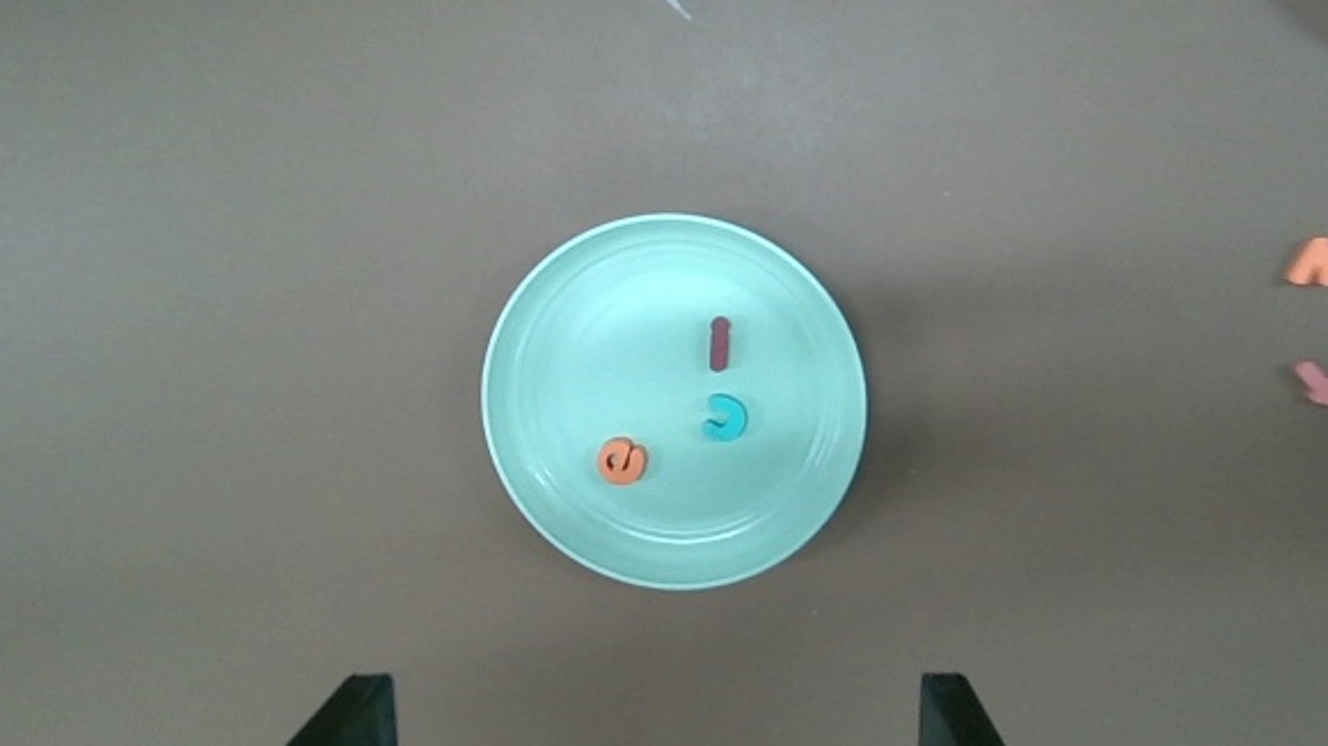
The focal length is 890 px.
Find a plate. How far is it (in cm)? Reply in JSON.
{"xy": [601, 360], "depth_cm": 46.9}
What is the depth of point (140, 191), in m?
0.474
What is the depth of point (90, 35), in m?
0.461
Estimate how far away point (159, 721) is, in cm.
53.4
